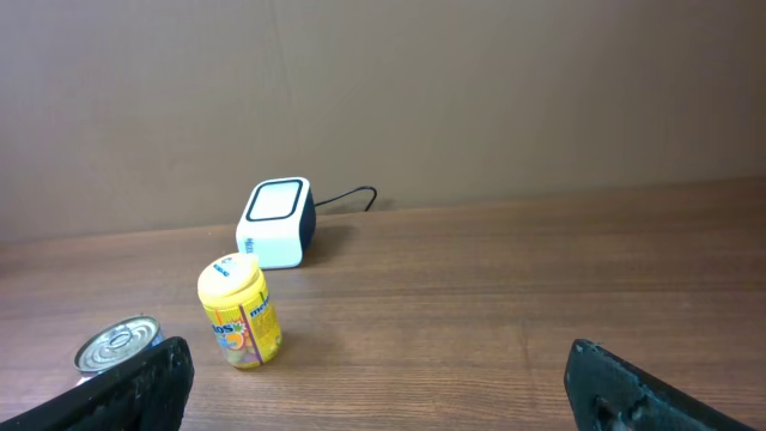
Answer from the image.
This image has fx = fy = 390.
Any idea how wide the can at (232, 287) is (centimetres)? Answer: About 5.2 cm, judging by the image.
